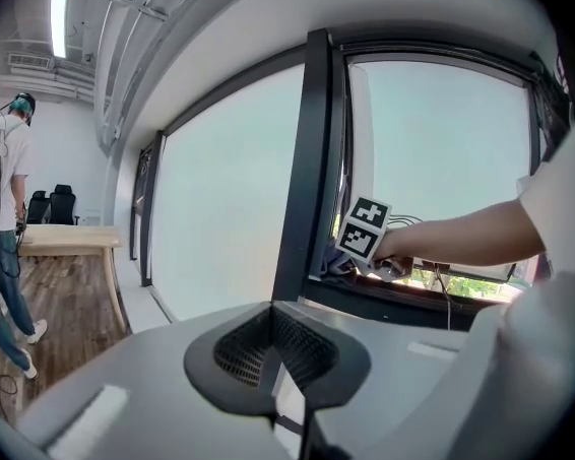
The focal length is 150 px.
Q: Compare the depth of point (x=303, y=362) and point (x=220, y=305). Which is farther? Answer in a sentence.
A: Of point (x=303, y=362) and point (x=220, y=305), the one with the larger depth is point (x=220, y=305).
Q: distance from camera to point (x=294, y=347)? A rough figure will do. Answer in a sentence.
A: The distance between the lens and point (x=294, y=347) is 8 cm.
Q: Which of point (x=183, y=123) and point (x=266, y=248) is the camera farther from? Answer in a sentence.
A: Of the two, point (x=183, y=123) and point (x=266, y=248), the farther is point (x=183, y=123).
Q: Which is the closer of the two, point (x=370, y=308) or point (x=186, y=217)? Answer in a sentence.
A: Comparing how far point (x=370, y=308) and point (x=186, y=217) are from the camera, the nearer is point (x=370, y=308).
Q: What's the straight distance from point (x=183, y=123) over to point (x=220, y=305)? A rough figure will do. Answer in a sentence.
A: A straight line from point (x=183, y=123) to point (x=220, y=305) would be 143 cm long.
